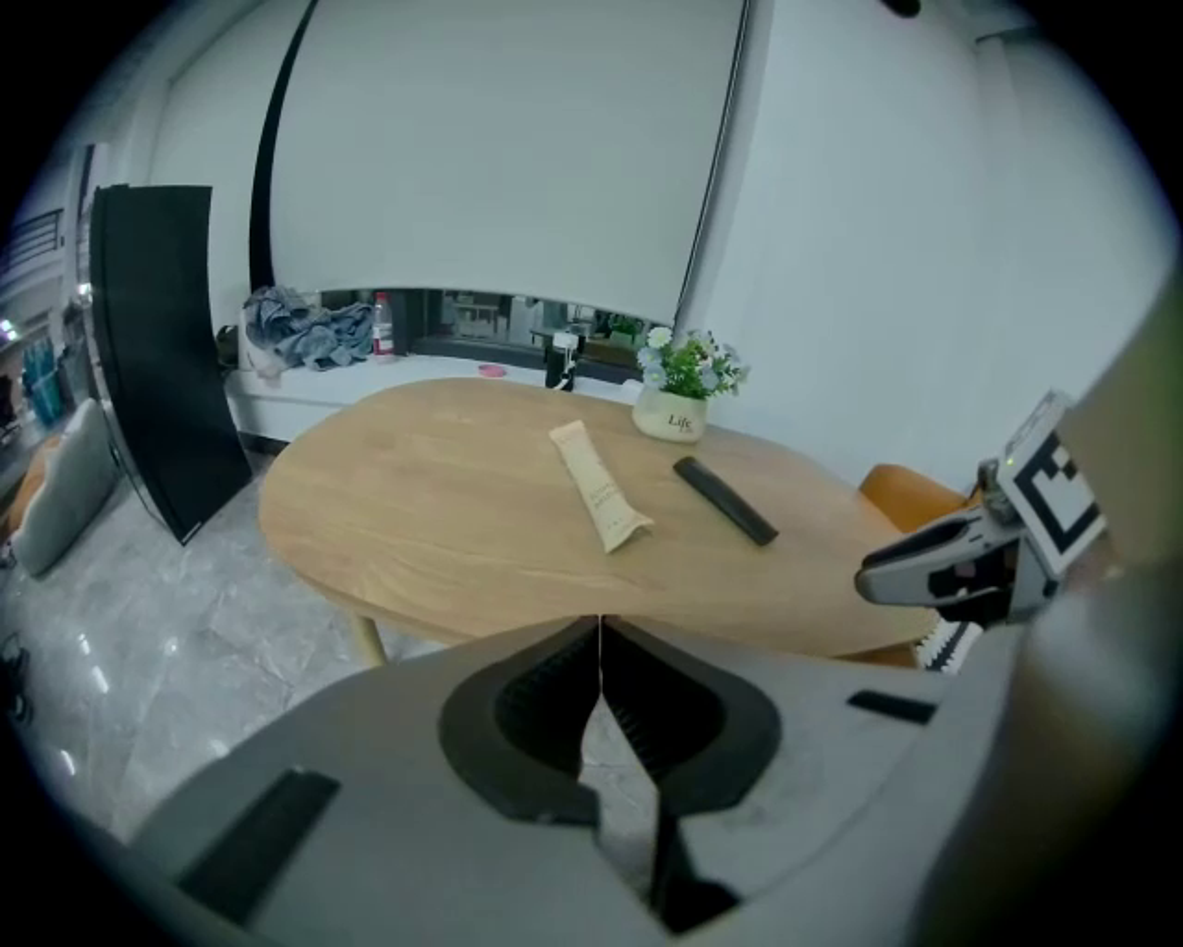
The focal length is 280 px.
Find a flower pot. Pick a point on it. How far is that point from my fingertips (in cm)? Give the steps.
Where the fingertips would meet: at (613, 602), depth: about 11.0 cm
Flower pot: at (662, 415), depth: about 43.0 cm
Ahead = object depth - fingertip depth = 43.0 - 11.0 = 32.0 cm
Right of the fingertips: about 10.1 cm
Down from the fingertips: about -14.8 cm
Straight-line distance = sqrt(ahead^2 + right^2 + down^2) = sqrt(32.0^2 + 10.1^2 + (-14.8)^2) = 36.7 cm
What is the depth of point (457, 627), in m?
0.150
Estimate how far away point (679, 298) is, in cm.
66.2
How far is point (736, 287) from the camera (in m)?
0.532
